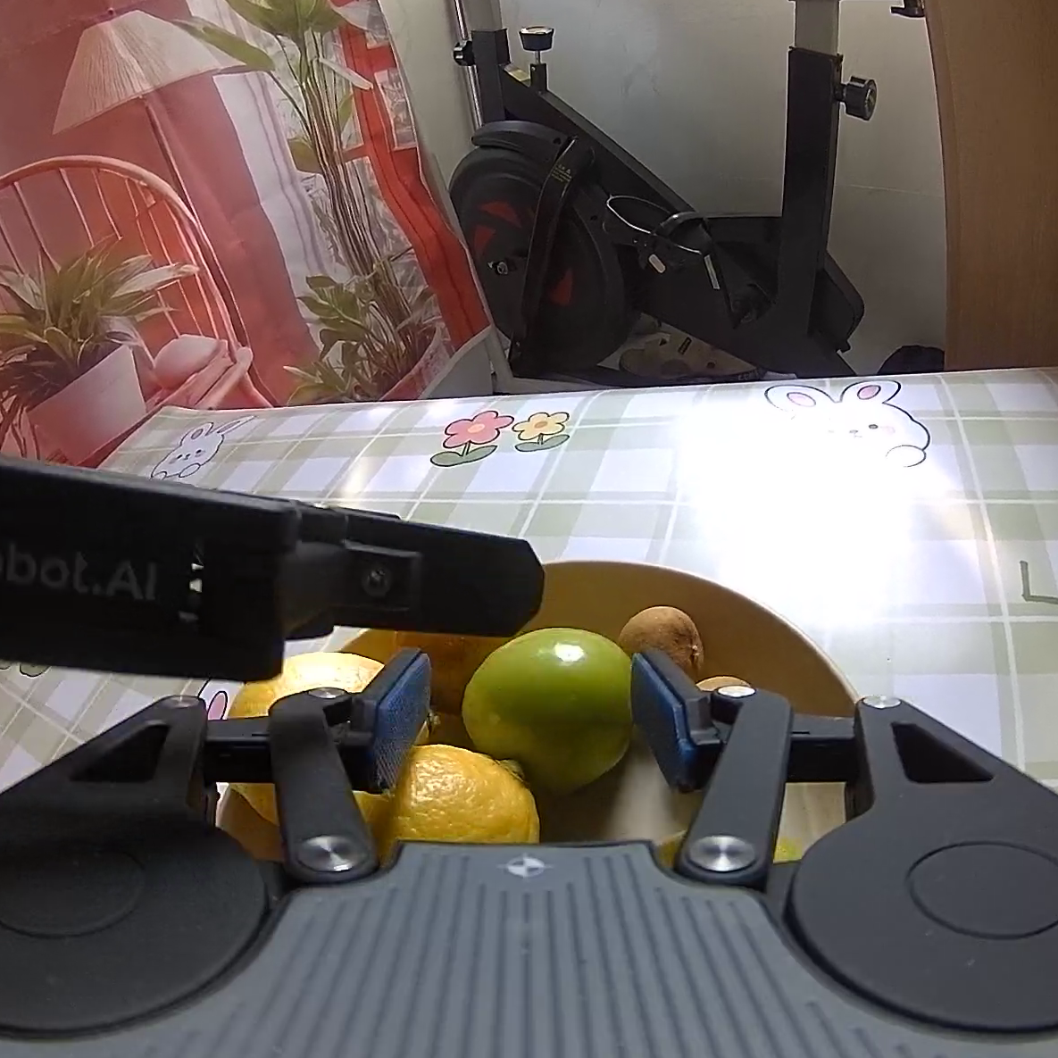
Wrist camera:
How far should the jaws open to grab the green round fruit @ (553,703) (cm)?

Close to 4.5 cm.

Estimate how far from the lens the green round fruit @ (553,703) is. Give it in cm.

I'd estimate 16.3 cm.

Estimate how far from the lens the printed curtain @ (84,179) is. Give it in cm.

Roughly 55.1 cm from the viewpoint.

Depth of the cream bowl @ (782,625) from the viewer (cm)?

About 17.7 cm from the camera.

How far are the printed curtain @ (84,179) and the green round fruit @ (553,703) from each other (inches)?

29.2 in or so.

